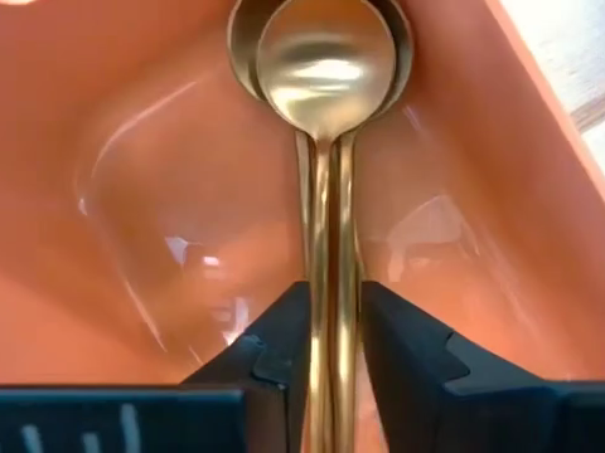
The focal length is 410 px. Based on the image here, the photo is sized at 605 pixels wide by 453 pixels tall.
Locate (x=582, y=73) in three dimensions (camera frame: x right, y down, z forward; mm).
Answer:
(96, -52, 138)

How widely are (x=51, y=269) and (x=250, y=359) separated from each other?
8.0 centimetres

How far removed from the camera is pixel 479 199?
0.130m

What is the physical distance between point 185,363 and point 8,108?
0.299ft

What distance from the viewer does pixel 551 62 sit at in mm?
138

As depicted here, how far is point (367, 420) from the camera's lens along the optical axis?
126 mm

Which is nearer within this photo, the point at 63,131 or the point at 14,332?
the point at 14,332

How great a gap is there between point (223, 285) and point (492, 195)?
0.299ft

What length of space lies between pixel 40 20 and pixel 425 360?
4.18 inches

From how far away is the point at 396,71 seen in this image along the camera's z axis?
11.0 centimetres

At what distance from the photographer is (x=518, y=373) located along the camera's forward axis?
60 mm

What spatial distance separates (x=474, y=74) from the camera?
0.102 metres

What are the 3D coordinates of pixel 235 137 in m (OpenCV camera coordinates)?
(-0.022, -0.029, 0.135)

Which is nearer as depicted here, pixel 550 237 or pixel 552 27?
pixel 550 237

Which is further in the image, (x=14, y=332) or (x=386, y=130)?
(x=386, y=130)

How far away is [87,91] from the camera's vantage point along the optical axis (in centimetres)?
11.7

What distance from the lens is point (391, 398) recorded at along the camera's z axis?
7.9 centimetres
